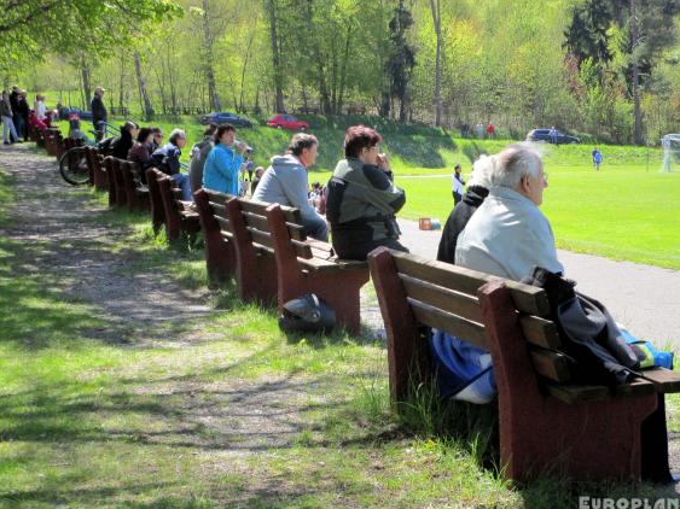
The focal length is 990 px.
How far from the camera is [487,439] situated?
14.4 feet

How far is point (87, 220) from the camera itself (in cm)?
1530

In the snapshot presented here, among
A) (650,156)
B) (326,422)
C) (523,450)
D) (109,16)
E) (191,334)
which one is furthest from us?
(650,156)

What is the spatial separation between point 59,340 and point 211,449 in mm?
2794

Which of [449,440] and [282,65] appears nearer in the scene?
[449,440]

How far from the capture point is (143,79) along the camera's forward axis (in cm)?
6664

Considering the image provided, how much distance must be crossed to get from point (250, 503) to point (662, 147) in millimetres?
72410

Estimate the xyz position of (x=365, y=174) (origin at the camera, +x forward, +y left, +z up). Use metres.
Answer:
(7.36, -0.19, 0.60)

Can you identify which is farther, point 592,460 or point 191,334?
point 191,334

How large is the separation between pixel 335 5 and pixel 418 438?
73.7 m

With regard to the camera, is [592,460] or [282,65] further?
[282,65]

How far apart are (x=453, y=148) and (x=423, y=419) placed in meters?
66.8

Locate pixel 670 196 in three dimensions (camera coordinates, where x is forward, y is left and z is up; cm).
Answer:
(3332, -1116, 198)

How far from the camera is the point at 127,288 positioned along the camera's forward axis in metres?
9.60

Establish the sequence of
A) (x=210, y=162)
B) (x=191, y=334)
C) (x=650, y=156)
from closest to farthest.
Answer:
(x=191, y=334) < (x=210, y=162) < (x=650, y=156)

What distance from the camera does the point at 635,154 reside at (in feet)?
241

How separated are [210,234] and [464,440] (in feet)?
17.7

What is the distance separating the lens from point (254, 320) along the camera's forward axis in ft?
25.5

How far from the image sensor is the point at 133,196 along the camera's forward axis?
15617 mm

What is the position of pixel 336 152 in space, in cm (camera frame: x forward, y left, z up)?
(6298, 23, 650)

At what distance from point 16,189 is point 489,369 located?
17.0 m

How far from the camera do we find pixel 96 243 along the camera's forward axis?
1283cm

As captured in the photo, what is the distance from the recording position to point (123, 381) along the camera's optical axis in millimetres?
6039
